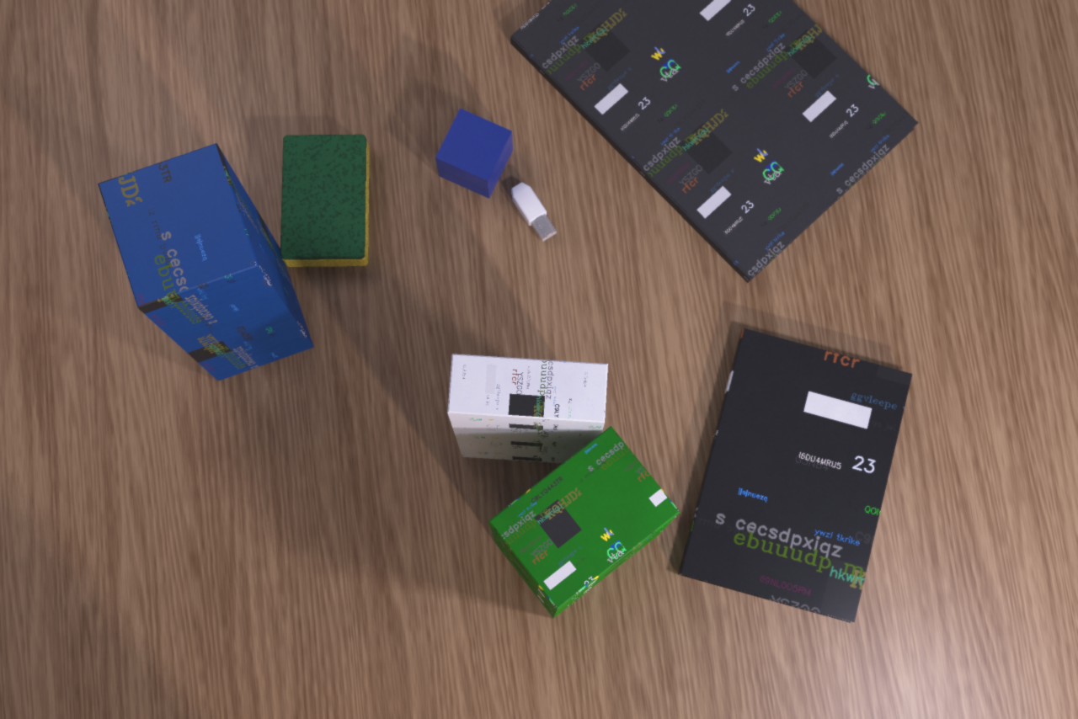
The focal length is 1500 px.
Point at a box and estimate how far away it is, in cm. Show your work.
Position in the image: (525, 407)
Edge pixels: (448, 404), (604, 414)
Size in pixels = √((604 − 448)² + (414 − 404)²) = 156 px
Actual size ≈ 8.9 cm
Distance from the camera = focal length × actual size / size in pixels = 1500 × 8.9 / 156 = 85.6 cm
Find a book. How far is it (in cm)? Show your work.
Position in the image: (796, 476)
Edge pixels: (765, 599), (830, 351)
Size in pixels = √((830 − 765)² + (599 − 351)²) = 256 px
Actual size ≈ 17.6 cm
Distance from the camera = focal length × actual size / size in pixels = 1500 × 17.6 / 256 = 103.1 cm
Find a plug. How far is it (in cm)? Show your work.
Position in the image: (532, 210)
Edge pixels: (516, 185), (549, 237)
Size in pixels = √((549 − 516)² + (237 − 185)²) = 62 px
Actual size ≈ 4.4 cm
Distance from the camera = focal length × actual size / size in pixels = 1500 × 4.4 / 62 = 106.5 cm
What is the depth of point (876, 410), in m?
1.028
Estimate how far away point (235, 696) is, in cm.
100.2
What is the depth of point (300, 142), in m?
1.054
